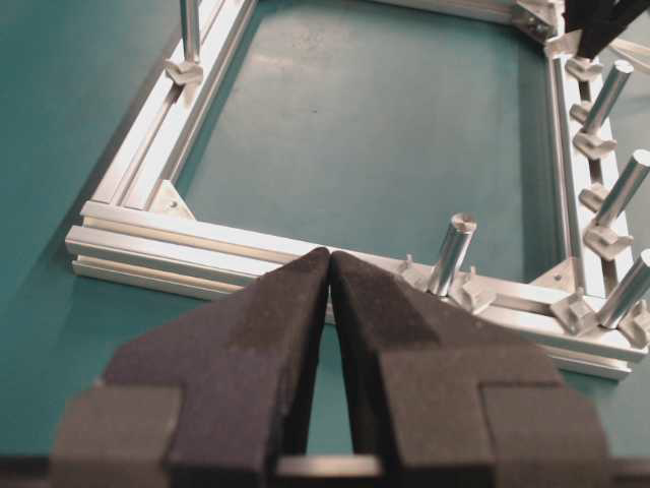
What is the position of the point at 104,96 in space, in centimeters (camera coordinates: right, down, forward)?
(-14.8, -10.2, 45.7)

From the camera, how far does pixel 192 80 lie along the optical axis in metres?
0.428

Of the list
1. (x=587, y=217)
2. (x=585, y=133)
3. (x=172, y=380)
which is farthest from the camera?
(x=585, y=133)

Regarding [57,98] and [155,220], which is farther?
[57,98]

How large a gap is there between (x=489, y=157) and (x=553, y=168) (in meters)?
0.045

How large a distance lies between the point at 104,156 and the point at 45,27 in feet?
0.514

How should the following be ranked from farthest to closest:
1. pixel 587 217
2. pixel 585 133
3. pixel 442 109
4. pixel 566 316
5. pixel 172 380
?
pixel 442 109 > pixel 585 133 > pixel 587 217 > pixel 566 316 > pixel 172 380

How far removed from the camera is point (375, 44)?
52.6 centimetres

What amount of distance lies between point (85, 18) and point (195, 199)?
0.715 feet

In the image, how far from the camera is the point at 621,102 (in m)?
0.506

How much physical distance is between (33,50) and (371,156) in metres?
0.268

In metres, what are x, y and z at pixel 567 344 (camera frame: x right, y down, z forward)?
(0.132, 0.054, 0.335)

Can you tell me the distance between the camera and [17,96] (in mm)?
449

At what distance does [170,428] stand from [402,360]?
2.8cm

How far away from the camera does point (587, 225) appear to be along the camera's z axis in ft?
1.262

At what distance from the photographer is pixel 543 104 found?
0.494 m

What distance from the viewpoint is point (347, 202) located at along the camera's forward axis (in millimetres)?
411

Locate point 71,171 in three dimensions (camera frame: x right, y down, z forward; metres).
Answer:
(-0.153, -0.043, 0.408)

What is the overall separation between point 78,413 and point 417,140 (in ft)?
1.335

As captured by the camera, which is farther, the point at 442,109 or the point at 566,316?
the point at 442,109

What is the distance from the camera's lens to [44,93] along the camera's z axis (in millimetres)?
453

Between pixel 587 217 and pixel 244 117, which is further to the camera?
pixel 244 117

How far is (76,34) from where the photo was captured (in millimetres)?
500
